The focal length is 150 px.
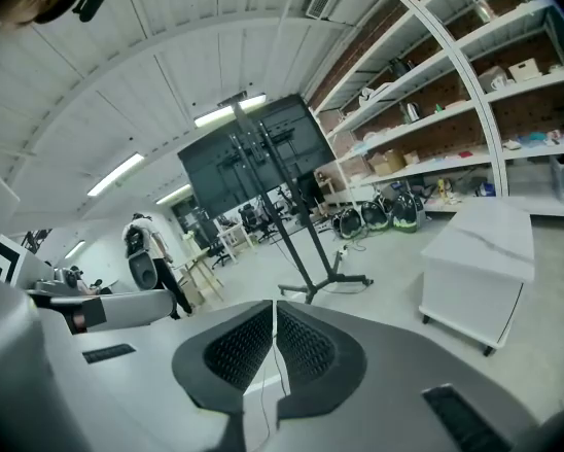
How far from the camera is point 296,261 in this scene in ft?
3.94

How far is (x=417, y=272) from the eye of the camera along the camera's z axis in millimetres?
942

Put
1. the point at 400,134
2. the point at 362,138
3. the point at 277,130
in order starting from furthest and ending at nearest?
the point at 362,138, the point at 400,134, the point at 277,130

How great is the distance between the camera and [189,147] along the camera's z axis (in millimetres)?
1144

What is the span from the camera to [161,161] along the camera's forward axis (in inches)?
111.18

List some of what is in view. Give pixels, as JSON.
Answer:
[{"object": "screen stand", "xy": [288, 236]}]

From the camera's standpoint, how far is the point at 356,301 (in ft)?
3.41

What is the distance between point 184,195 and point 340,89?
14.841 ft

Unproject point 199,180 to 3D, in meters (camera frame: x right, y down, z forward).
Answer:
(-0.687, -0.375, 1.167)

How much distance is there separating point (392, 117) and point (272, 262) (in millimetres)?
2829

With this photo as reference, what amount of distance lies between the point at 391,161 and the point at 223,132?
1.79 m

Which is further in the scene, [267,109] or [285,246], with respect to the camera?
[285,246]

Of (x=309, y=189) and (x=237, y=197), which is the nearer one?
(x=237, y=197)

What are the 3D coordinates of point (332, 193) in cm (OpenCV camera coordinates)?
(125.1, -80.4, 367.0)

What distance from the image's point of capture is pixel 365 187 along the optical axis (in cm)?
279.6

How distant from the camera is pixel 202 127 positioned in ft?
7.90

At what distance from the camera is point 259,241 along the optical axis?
4.29m

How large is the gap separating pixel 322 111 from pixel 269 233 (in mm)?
3115
